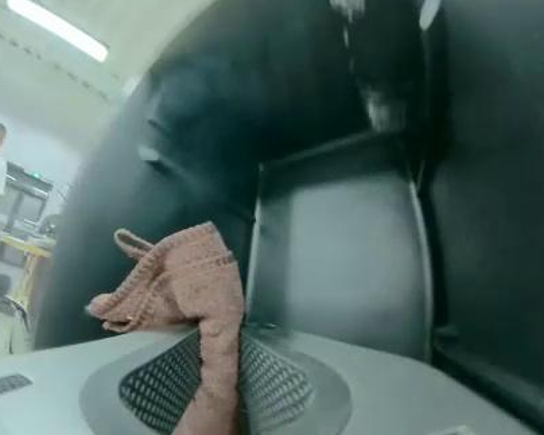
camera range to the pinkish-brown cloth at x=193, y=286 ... 9.0 centimetres
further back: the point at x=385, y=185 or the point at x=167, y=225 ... the point at x=385, y=185
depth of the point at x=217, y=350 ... 8.8 centimetres
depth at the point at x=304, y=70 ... 25.3 centimetres
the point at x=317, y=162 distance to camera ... 39.7 centimetres
